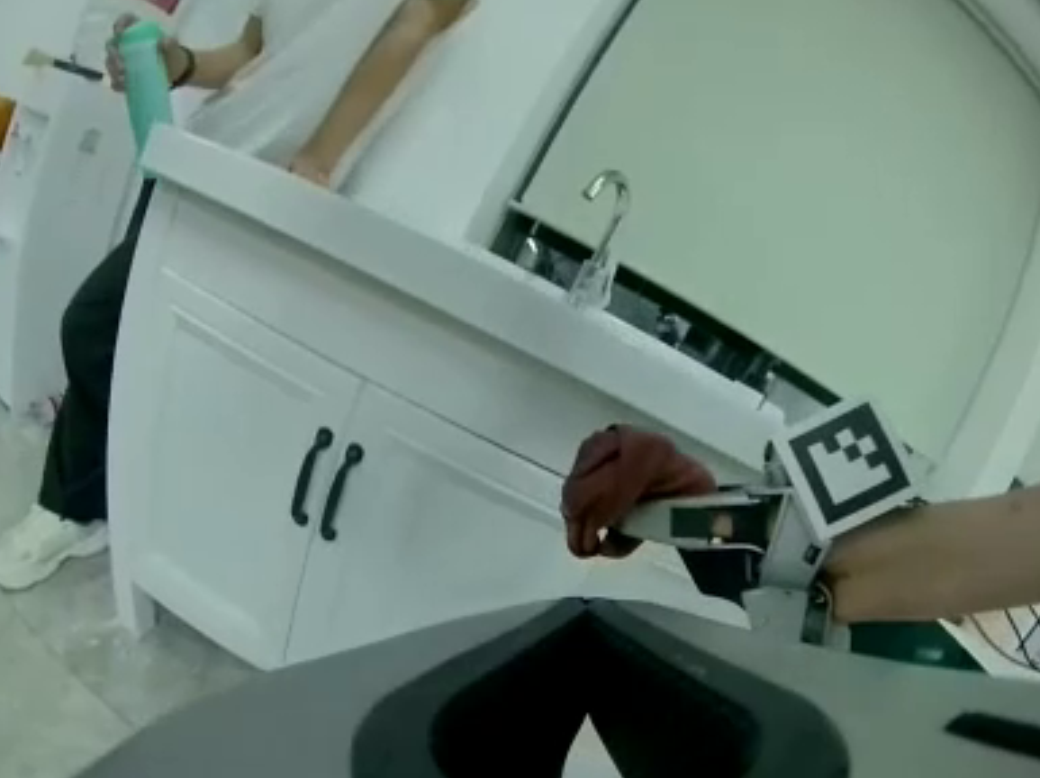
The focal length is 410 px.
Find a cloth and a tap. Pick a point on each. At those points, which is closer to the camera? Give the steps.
Cloth: at (617, 482), depth: about 26.0 cm
Tap: at (592, 279), depth: about 70.6 cm
Depths: 26.0 < 70.6
Closer: cloth
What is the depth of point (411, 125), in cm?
70.3
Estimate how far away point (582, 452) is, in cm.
27.4
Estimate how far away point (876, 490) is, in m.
0.187
